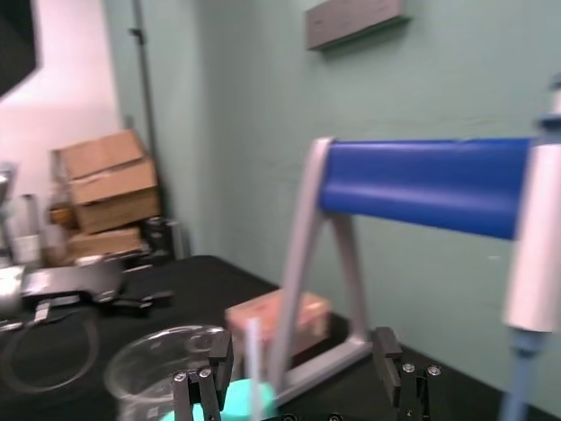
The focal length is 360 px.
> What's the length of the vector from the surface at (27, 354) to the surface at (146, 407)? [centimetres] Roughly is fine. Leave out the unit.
38
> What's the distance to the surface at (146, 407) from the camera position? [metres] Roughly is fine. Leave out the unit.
0.22
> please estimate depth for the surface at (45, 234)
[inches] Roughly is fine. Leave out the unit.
88
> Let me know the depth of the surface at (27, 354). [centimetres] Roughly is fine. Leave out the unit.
48
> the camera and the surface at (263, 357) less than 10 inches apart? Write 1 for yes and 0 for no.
0
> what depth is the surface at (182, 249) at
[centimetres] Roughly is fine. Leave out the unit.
170
